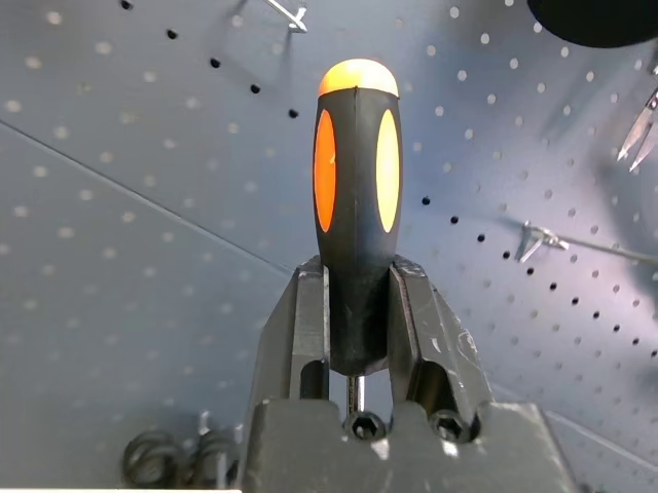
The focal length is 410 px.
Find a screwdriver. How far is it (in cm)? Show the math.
Location: (357, 149)
Opposite edges: (357, 60), (357, 375)
Size in pixels = 375 - 60 = 315 px
True size ~ 8.6 cm
Depth = focal length * true size / size in pixels = 410 * 8.6 / 315 = 11.2 cm
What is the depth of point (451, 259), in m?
0.270
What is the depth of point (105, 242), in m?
0.226
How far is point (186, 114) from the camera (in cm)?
21.6
